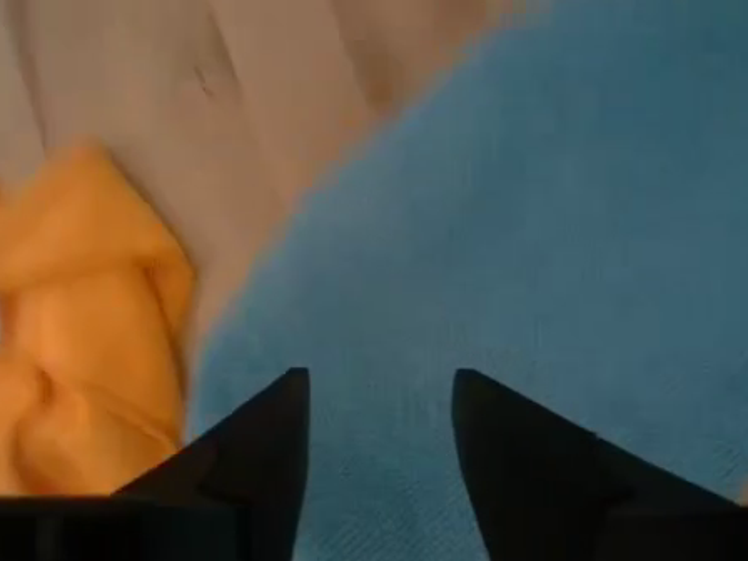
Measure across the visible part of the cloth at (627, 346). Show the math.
True size: about 14.5 cm
Opposite edges: (418, 106), (743, 480)
Apparent size = sqrt((743 - 418)^2 + (480 - 106)^2) = 495 px
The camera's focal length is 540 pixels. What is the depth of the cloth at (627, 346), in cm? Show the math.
Distance from the camera = focal length * true size / apparent size = 540 * 14.5 / 495 = 15.8 cm
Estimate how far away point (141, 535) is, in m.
0.035
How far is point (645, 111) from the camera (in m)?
0.164
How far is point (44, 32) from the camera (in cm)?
23.5
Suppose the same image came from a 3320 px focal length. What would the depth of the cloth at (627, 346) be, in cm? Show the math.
Distance from the camera = focal length * true size / apparent size = 3320 * 14.5 / 495 = 97.3 cm
